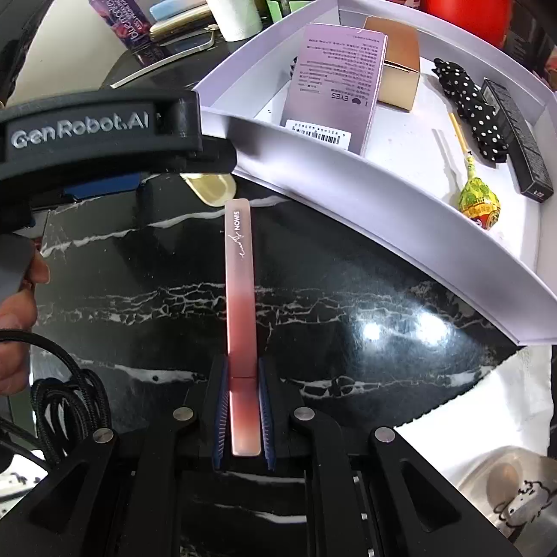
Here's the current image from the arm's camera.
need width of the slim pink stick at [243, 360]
~1.3 centimeters
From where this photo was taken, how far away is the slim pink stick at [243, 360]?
~12.0 centimeters
